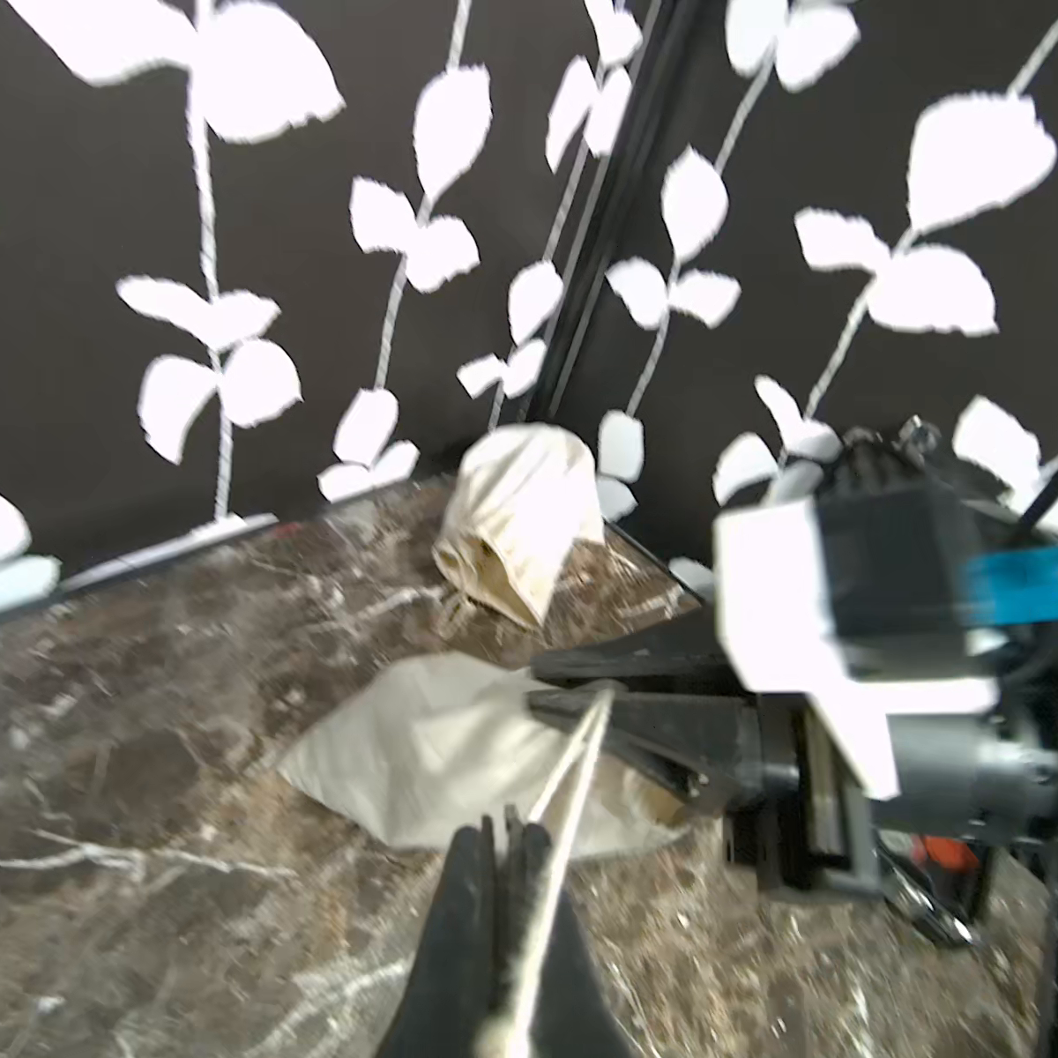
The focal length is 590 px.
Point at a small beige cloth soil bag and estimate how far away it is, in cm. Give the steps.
Location: (525, 501)
Opposite edges: (457, 483), (572, 541)
Size in pixels = √((572 − 457)² + (541 − 483)²) = 129 px
Actual size ≈ 14.3 cm
Depth = focal length × actual size / size in pixels = 590 × 14.3 / 129 = 65.4 cm
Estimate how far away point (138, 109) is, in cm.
37.2
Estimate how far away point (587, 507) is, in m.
0.714
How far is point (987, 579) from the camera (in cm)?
11.2
